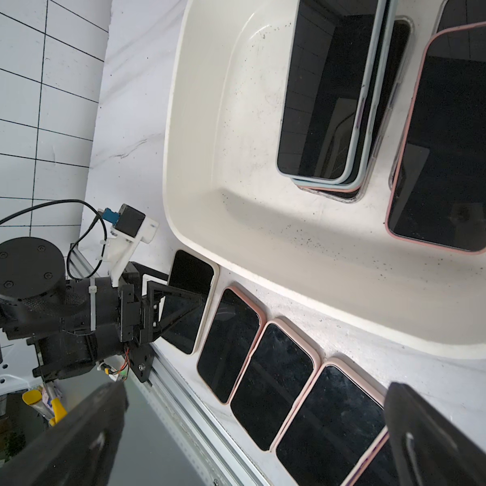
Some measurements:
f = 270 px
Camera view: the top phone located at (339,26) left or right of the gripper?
right
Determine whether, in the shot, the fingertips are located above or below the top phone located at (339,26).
below
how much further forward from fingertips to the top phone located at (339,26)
0.21 m
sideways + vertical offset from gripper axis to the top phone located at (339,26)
right by 0.07 m; up by 0.14 m
